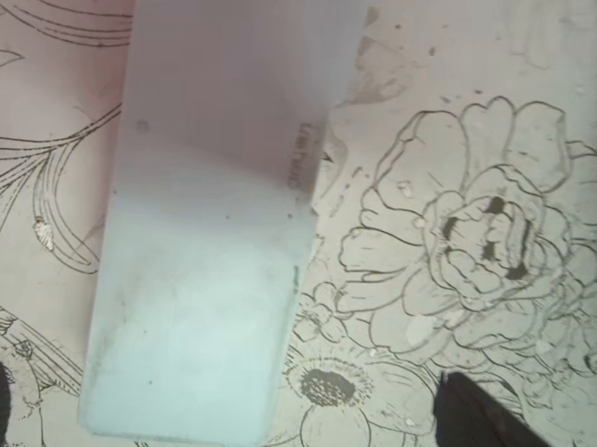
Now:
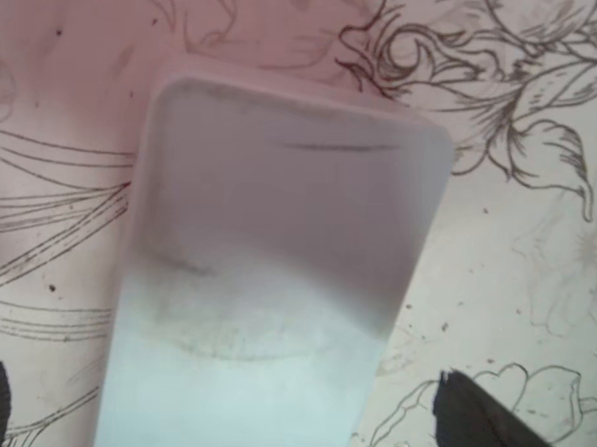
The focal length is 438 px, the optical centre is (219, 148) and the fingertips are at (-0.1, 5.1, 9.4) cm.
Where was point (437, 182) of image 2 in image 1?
out of view
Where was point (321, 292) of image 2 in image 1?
out of view
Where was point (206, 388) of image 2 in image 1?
[221, 24]
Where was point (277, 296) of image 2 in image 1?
out of view
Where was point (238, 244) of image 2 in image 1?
out of view
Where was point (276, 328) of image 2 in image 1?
out of view
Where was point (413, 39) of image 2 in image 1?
out of view
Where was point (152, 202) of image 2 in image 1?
out of view
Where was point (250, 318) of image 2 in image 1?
out of view
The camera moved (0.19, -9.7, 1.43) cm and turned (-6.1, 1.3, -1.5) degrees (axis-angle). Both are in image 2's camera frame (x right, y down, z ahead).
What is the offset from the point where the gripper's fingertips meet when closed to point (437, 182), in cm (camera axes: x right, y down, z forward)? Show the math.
Same point in image 1: out of view, so can't triangulate
Depth ≈ 9.1 cm
Right of the camera = (x - centre x) × depth / focal length = (437 - 219) × 9.1 / 438 = 4.5 cm
Down from the camera = (y - centre y) × depth / focal length = (182 - 148) × 9.1 / 438 = 0.7 cm
From the fingertips = (right, down, depth) - fingertips = (4.5, 0.7, 9.1) - (-0.1, 5.1, 9.4) = (4.6, -4.4, -0.3) cm
Between the fingers? no
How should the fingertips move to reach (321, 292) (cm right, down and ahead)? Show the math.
Same point in image 1: out of view, so can't triangulate
Depth ≈ 9.9 cm
Right of the camera ≈ 2.3 cm
Down from the camera ≈ 3.1 cm
From the fingertips = (right, down, depth) - fingertips = (2.3, 3.1, 9.9) - (-0.1, 5.1, 9.4) = (2.4, -2.0, 0.5) cm
Between the fingers? maybe
